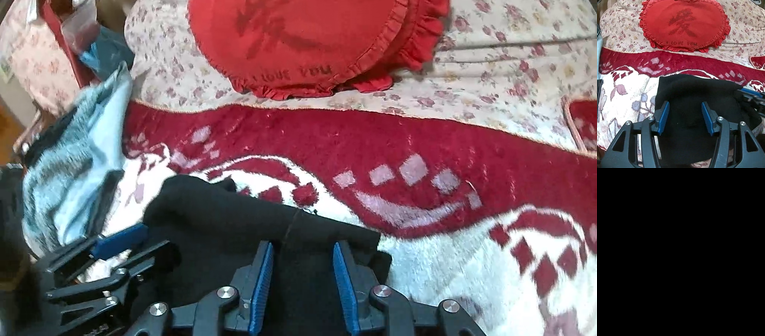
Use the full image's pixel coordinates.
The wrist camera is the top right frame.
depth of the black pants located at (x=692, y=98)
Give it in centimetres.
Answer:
13.1 cm.
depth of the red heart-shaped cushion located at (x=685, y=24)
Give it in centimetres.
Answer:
24.6 cm.
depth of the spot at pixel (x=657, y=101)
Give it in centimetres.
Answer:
13.1 cm.
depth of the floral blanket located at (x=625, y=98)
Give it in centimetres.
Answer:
16.3 cm.
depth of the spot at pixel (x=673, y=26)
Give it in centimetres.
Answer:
24.9 cm.
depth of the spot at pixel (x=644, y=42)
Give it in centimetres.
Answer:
37.1 cm.
